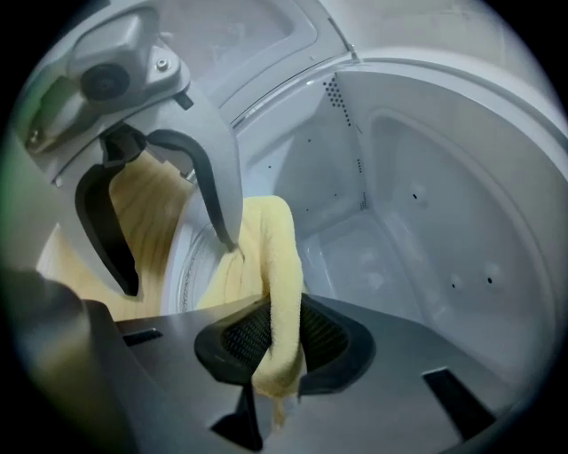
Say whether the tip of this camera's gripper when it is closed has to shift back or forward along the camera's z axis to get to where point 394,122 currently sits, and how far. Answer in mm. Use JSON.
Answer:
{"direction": "back", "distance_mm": 35}

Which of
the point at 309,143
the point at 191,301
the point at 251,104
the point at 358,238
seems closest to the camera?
the point at 191,301

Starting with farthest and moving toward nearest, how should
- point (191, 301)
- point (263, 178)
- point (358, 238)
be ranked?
point (358, 238)
point (263, 178)
point (191, 301)

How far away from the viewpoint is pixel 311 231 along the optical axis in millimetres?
323

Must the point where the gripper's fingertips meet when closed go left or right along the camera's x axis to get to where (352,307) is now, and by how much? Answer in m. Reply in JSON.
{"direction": "right", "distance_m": 0.049}

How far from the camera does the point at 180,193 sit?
147 mm

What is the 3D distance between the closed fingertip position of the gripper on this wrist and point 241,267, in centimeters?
3.9

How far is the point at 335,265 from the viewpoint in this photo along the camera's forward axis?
11.22 inches

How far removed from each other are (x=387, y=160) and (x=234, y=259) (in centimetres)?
19.9

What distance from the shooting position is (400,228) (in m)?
0.180

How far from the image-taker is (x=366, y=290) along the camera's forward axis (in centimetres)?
22.5

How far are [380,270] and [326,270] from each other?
11.6cm

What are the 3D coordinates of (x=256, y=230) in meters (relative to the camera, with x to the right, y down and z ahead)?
(-0.027, 0.005, 0.122)

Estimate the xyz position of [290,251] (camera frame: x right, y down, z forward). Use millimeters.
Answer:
(4, 21, 109)

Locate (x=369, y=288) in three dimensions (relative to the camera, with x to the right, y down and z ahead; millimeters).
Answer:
(162, 122, 222)

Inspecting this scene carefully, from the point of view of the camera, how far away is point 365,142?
136 mm

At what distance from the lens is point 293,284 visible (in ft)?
0.324

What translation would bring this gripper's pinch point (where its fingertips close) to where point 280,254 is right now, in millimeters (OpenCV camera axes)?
(3, -30, 1)

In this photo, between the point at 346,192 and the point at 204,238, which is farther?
the point at 346,192

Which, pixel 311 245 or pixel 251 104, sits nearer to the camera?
pixel 251 104

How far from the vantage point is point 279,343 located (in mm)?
77

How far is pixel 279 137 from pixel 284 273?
14.7 cm

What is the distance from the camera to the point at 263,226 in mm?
121

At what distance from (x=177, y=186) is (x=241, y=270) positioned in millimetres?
142

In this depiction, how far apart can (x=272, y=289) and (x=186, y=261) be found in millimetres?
68

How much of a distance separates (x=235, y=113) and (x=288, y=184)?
133mm
